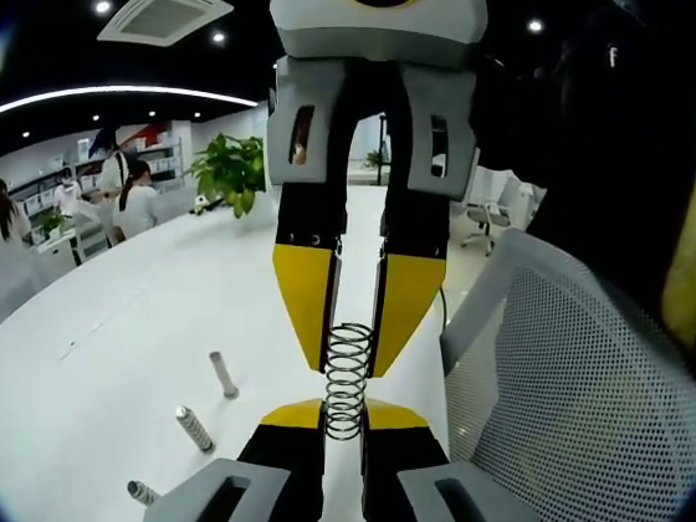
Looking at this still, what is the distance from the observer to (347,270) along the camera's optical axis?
515 millimetres

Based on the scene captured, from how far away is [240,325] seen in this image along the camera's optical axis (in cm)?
34.8

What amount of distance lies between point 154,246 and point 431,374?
36.07 inches

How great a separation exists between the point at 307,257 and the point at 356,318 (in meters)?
0.288

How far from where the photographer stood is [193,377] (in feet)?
0.810

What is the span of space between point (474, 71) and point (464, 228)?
12.433 ft

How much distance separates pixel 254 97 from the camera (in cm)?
472.5

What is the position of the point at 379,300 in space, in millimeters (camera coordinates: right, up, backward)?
(11, -13, -87)

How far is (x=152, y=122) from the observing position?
398.0cm

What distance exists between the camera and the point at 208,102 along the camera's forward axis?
179.23 inches

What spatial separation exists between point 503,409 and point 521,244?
0.170 meters

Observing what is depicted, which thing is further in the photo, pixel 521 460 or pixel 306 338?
pixel 521 460

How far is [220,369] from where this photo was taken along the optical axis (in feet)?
0.697

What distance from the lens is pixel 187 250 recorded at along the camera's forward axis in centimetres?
67.4

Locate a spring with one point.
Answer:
(344,382)

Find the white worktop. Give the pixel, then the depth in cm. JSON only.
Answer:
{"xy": [144, 344], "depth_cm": 28.7}

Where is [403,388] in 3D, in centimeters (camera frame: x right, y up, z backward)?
(5.7, -13.1, -24.5)

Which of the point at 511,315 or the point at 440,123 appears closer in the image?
the point at 440,123
